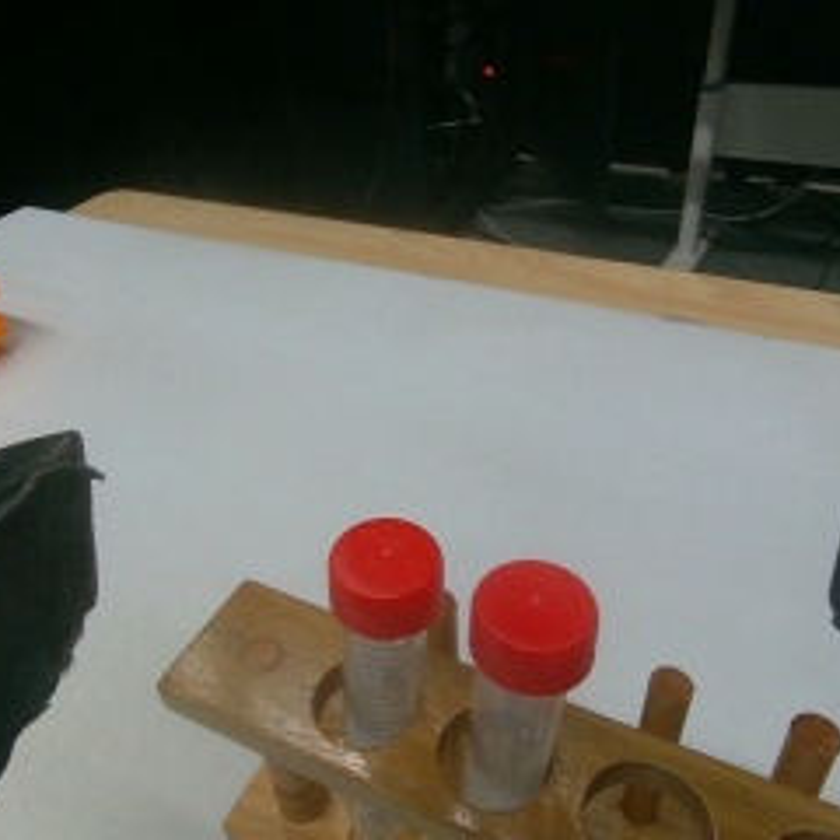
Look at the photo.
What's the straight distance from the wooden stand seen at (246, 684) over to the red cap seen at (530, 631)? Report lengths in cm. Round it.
8
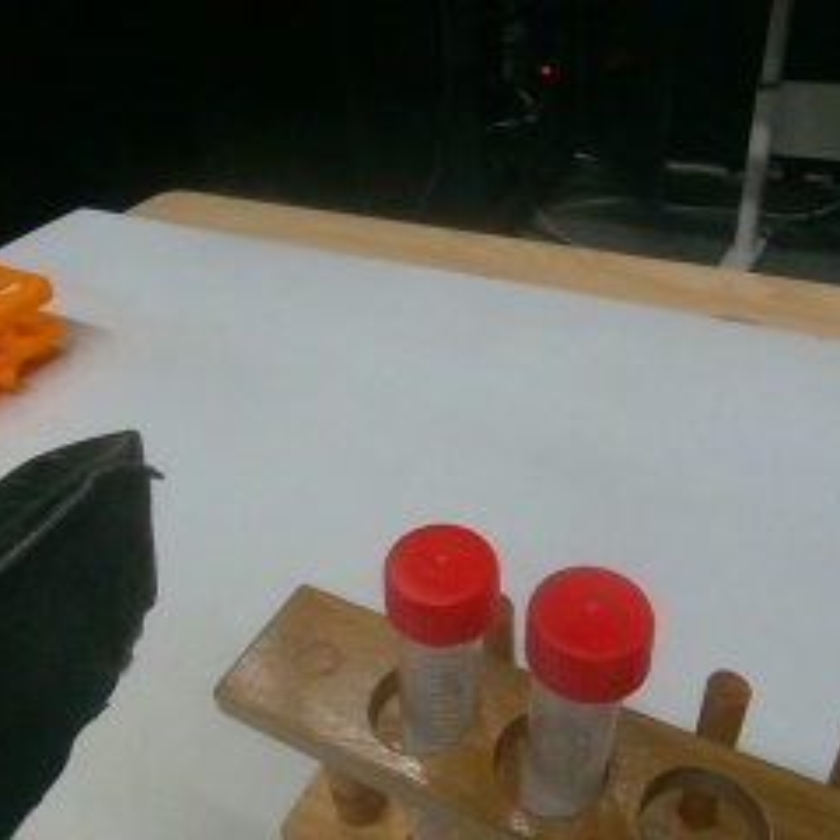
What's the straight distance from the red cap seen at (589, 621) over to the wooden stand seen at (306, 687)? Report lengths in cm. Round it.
8
